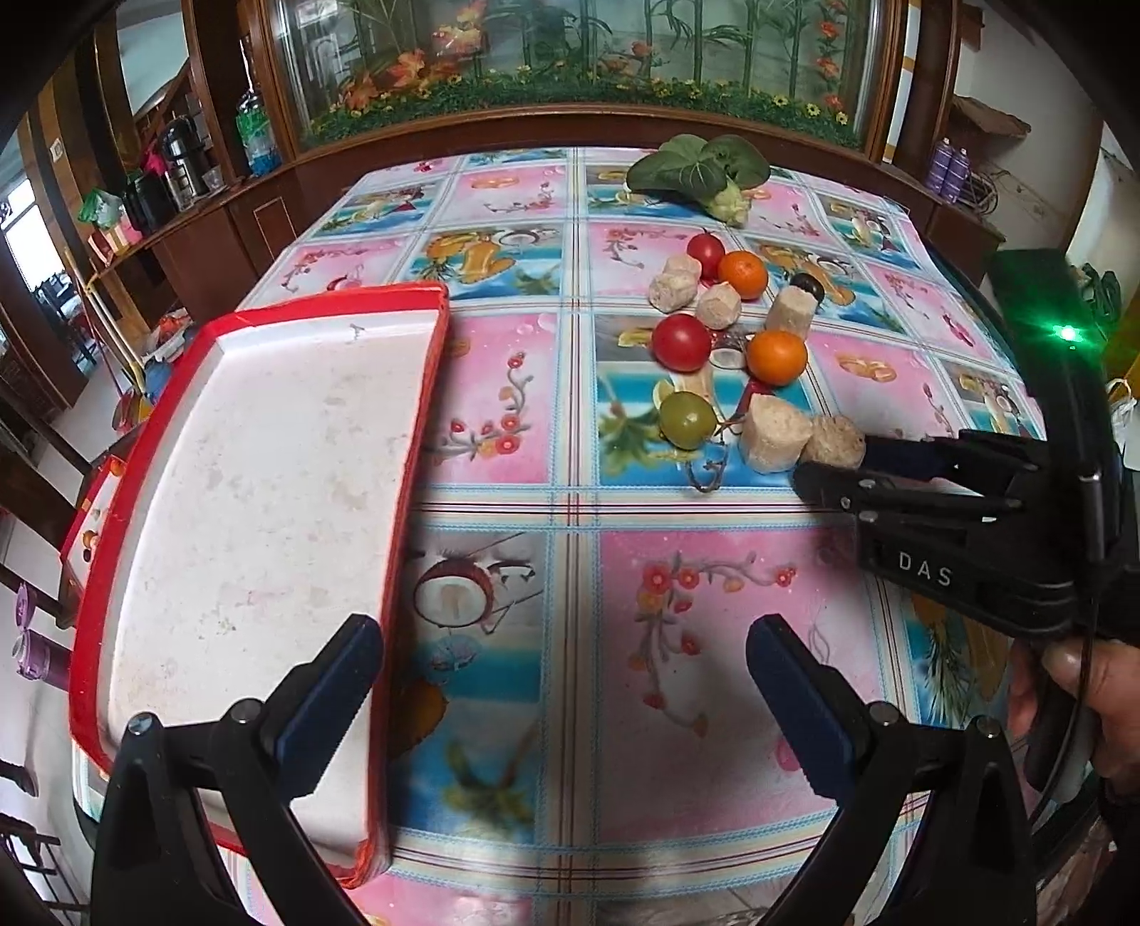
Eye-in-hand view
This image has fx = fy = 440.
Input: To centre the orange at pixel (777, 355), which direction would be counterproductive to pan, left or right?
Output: Left.
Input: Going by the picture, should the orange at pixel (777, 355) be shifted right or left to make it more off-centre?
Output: Right.
